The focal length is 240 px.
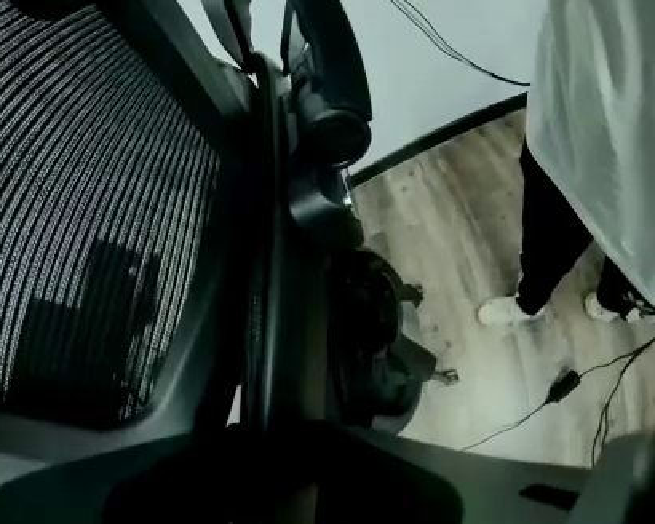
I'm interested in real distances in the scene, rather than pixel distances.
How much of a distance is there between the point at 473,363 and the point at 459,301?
0.797 feet

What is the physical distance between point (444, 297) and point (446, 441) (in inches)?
21.76

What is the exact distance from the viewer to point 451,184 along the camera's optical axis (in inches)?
43.42

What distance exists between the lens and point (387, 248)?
1.16 m

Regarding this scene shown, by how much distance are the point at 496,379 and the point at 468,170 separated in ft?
2.92

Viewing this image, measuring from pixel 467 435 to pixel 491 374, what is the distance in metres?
0.23

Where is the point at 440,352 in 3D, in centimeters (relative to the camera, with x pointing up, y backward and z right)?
(-33.5, -88.5, 45.0)

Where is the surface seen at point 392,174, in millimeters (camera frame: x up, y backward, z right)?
(459, -1282, 345)

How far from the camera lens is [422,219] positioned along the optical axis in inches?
43.97

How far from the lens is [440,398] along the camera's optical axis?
815 mm

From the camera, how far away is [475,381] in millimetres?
781

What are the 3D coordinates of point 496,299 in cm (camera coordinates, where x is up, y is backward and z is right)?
(-12.0, -85.2, 64.3)

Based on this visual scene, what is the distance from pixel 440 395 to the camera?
32.30 inches

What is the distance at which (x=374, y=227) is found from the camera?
1.23 metres

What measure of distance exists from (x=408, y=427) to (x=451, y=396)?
206mm

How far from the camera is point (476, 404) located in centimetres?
74.2

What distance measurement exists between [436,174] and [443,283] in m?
0.54

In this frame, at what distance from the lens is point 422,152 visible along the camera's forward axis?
1.23 metres
